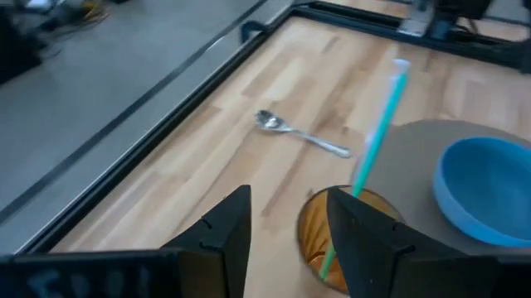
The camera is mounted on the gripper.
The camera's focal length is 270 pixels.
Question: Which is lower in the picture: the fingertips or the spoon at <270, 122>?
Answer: The fingertips

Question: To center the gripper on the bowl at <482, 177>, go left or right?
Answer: Right

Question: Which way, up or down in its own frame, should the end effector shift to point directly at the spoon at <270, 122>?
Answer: Down

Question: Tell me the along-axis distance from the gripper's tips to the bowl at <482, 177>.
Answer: 25.7 cm

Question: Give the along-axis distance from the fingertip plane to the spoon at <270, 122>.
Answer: 37.1 cm

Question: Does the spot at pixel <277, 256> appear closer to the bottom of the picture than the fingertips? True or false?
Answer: True

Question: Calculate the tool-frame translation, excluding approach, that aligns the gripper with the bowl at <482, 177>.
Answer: 30.3 cm to the right; 11.3 cm down

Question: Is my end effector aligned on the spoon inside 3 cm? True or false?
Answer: False

